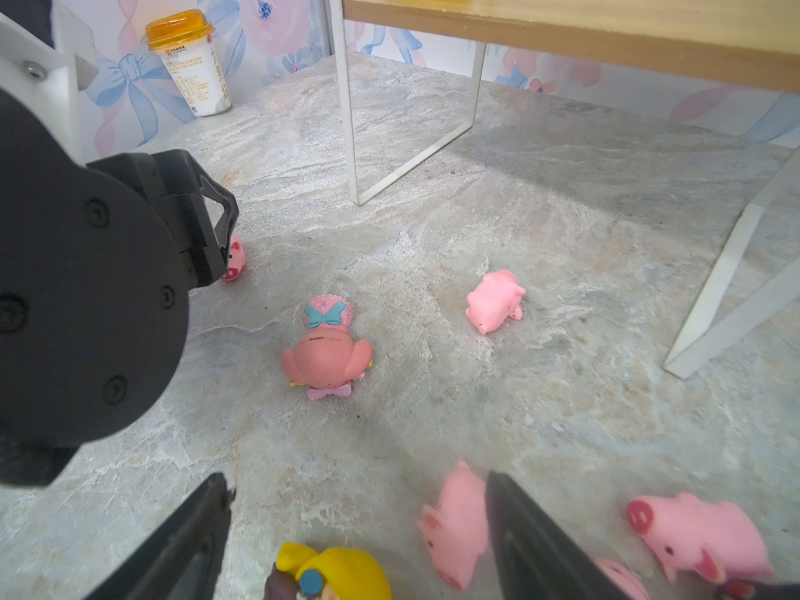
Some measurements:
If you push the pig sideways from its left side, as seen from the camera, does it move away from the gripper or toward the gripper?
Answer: away from the gripper
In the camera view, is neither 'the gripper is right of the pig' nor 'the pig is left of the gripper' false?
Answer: no
